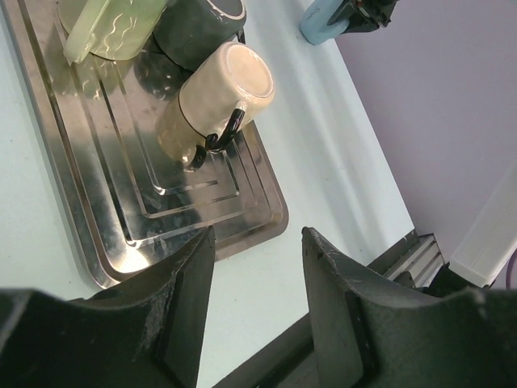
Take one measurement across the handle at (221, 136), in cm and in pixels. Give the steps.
True size ≈ 6.1 cm
Edge pixels: (208, 150), (245, 112)
Size in the image = √((245 - 208)² + (150 - 112)²) = 53 px
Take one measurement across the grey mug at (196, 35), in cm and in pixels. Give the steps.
True size ≈ 10.8 cm
Edge pixels: (154, 35), (242, 35)
Size in the image = 242 - 154 = 88 px
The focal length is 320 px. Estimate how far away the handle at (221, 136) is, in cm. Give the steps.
Distance from the camera = focal length × true size / size in the image = 320 × 6.1 / 53 = 36.8 cm
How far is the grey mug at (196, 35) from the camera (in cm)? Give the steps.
Distance from the camera = focal length × true size / size in the image = 320 × 10.8 / 88 = 39.3 cm
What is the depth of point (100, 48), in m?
0.322
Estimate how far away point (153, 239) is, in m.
0.307
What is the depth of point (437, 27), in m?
0.677
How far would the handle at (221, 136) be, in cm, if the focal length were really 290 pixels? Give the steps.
Distance from the camera = focal length × true size / size in the image = 290 × 6.1 / 53 = 33.4 cm
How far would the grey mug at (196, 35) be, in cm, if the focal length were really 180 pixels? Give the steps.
Distance from the camera = focal length × true size / size in the image = 180 × 10.8 / 88 = 22.1 cm
